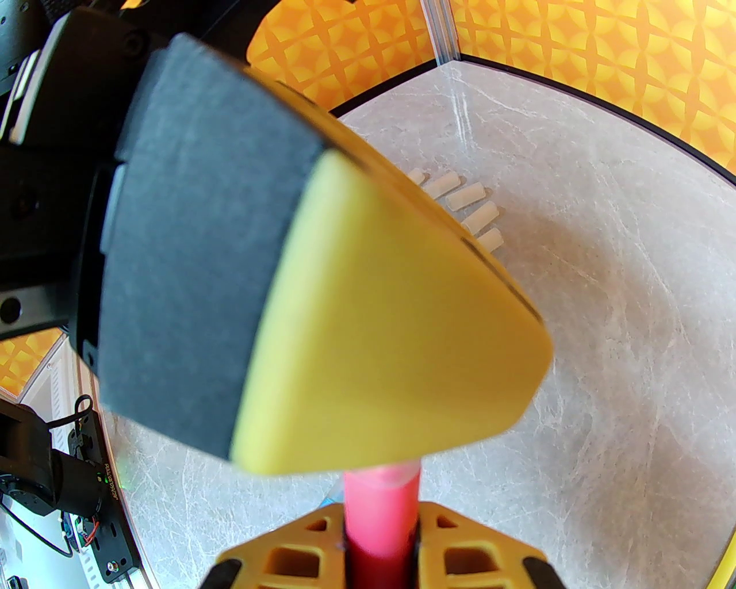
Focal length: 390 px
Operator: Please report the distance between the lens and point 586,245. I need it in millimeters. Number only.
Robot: 289
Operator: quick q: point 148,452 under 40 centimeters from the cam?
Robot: Yes.
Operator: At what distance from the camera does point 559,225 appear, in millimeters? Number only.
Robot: 308
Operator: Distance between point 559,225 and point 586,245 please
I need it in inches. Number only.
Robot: 1.3
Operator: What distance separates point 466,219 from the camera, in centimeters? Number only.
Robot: 34.0
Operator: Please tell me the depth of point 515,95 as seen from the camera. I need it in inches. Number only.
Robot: 17.6
